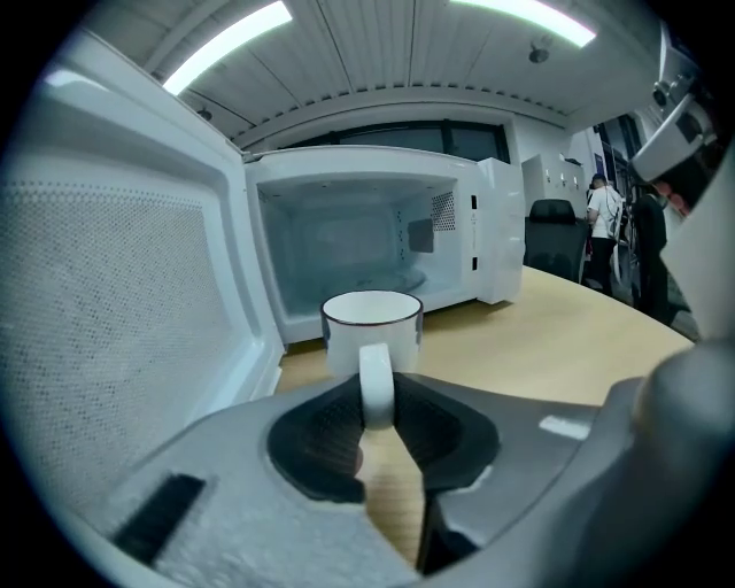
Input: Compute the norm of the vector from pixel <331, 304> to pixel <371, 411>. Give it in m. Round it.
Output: ~0.08m
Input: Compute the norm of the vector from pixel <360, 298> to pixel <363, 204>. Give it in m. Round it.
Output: ~0.39m
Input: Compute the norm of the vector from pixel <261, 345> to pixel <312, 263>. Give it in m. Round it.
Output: ~0.33m
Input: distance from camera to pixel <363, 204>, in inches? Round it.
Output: ~17in
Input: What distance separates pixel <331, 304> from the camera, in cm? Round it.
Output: ~13cm
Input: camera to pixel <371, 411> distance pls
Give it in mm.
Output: ~93mm
